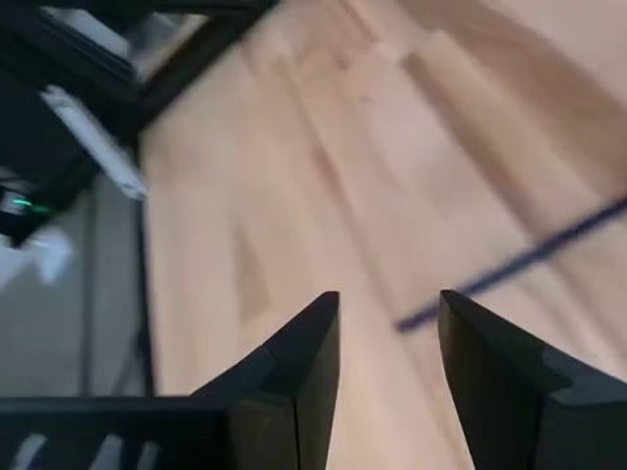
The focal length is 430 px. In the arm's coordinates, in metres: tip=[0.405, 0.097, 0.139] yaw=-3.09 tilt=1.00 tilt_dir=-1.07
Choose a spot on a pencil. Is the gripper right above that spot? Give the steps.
Pencil: pixel (542, 248)
Where the gripper would land: (534, 385)
Error right in the image ~ 0.019 m
Error up in the image ~ 0.071 m
Image right, in the arm's axes = (cos(yaw), sin(yaw)) = (cos(-3.09), sin(-3.09)) = (-0.999, -0.052)
Image up, in the arm's axes = (-sin(yaw), cos(yaw)) = (0.052, -0.999)
Move = error right * image right + error up * image up = 0.019 * (-0.999, -0.052) + 0.071 * (0.052, -0.999) = (-0.015, -0.072) m
Target = tip + move = (0.405, 0.097) + (-0.015, -0.072) = (0.390, 0.025) m
Distance to move = sqrt((-0.015)**2 + (-0.072)**2) = 0.074 m
Lined up (within 0.02 m)? 0.074 >= 0.02, so no
